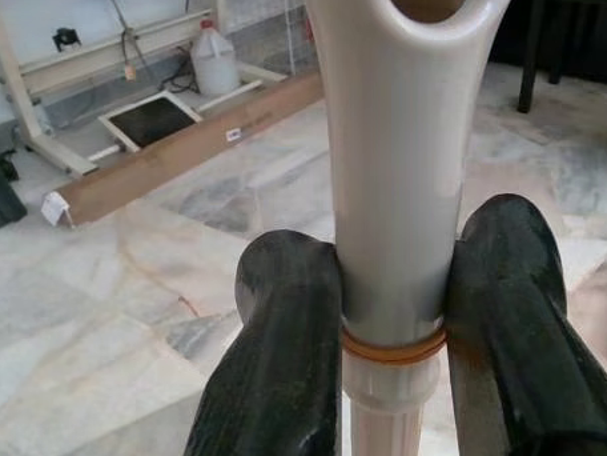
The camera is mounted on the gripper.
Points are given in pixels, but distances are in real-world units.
distance the spot at pixel (390, 84) and the spot at pixel (107, 438)
A rough figure will do. Reply in plain English.
1020 millimetres
farther from camera: the spot at pixel (49, 310) than the broom handle located at (397, 151)? Write 1 for yes and 0 for no.
1
Depth reading at the spot at pixel (32, 374)? A rough figure will do. Reply in plain English.
It's roughly 1082 millimetres from the lens.
Which one is less deep in the scene, the spot at pixel (93, 360) or the spot at pixel (390, 84)? Reply in plain English.
It's the spot at pixel (390, 84).
Looking at this photo, would you say the spot at pixel (360, 74) is nearer to the camera than the spot at pixel (107, 438)? Write 1 for yes and 0 for no.
1
Tell me the distance from the camera to the spot at pixel (454, 160). A rough figure will do. Reply in plain English.
It's roughly 78 millimetres from the lens.
Find the real distance, not the image one, between the broom handle located at (397, 151) and the spot at pixel (360, 74). A rough figure will do. Reply in plain English.
My estimate is 12 millimetres.
Calculate the distance from the spot at pixel (93, 360) to the spot at pixel (454, 160). A rough figure will do. Reply in plain English.
About 1126 millimetres, straight-line.
